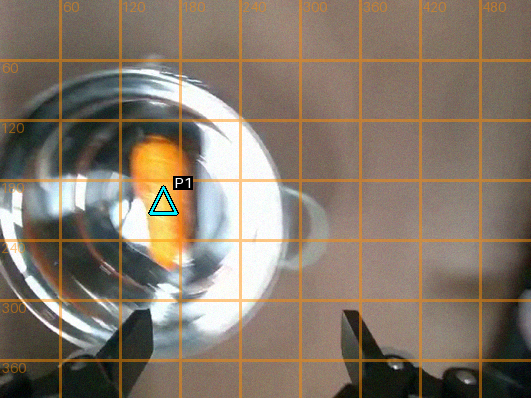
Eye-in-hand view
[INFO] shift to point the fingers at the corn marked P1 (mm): 97 left, 35 up
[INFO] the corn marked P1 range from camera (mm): 324
